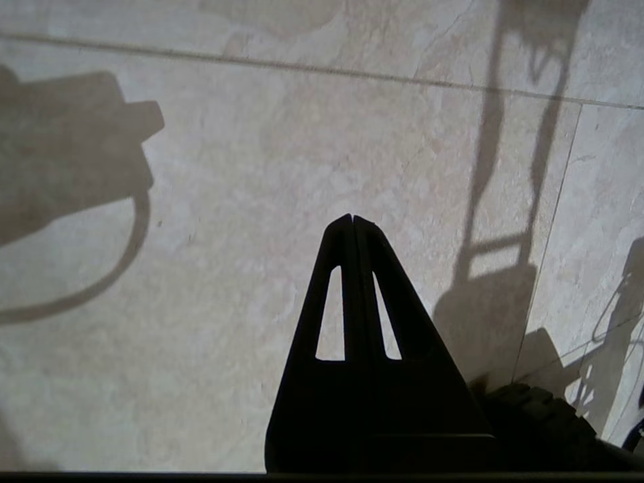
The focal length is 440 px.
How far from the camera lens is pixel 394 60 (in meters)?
0.26

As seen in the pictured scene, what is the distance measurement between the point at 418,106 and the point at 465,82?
0.05m

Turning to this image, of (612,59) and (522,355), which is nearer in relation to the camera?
(612,59)

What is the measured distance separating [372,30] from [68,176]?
0.555 feet

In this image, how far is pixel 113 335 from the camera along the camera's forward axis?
0.646 feet

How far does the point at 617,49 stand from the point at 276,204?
1.274 ft

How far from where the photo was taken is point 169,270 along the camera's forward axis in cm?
20.5

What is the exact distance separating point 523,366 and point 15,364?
502mm

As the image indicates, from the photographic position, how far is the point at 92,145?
170 mm

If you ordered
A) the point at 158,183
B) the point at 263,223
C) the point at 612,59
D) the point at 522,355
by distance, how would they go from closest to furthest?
the point at 158,183 < the point at 263,223 < the point at 612,59 < the point at 522,355

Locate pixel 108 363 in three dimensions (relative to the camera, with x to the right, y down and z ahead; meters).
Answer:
(-0.099, 0.056, 0.199)

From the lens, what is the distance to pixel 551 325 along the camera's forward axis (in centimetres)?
52.2

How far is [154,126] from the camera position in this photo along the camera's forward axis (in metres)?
0.18

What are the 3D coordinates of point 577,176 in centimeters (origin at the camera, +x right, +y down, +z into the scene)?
(25.7, -6.5, 44.5)

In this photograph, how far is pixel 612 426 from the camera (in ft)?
2.79

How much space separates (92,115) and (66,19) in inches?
1.30

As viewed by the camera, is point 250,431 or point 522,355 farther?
point 522,355

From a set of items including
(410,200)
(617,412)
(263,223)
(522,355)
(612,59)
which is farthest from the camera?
(617,412)

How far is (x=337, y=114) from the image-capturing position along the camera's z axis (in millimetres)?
240

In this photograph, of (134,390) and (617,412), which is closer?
(134,390)

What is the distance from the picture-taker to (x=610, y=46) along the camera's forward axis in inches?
16.05

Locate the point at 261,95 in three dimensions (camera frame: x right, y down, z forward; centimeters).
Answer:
(-2.9, -6.9, 20.9)

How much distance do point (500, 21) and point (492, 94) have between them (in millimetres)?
47
